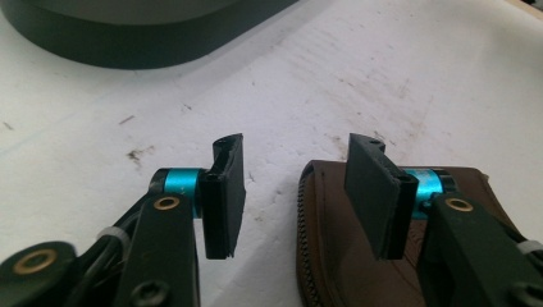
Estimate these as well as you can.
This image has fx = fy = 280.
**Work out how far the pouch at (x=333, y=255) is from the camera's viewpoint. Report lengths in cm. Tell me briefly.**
10.5 centimeters.

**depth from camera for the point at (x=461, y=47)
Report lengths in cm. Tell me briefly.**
Around 27.7 centimeters.

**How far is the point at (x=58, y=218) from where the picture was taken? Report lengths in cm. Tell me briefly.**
Estimated at 11.4 centimeters.

